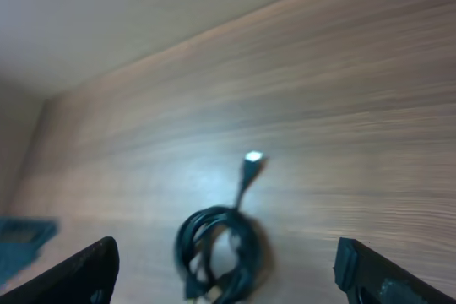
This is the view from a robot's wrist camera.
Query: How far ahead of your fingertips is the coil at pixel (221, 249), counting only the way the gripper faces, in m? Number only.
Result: 0.213
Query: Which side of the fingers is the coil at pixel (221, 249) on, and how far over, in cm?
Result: left: 1.4
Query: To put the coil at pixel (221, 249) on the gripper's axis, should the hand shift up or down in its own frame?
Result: down
